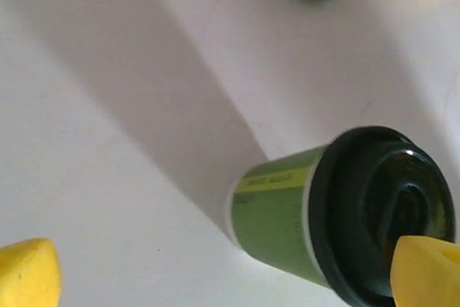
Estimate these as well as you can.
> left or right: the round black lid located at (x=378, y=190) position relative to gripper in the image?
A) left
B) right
B
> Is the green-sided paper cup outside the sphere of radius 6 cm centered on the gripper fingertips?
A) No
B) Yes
B
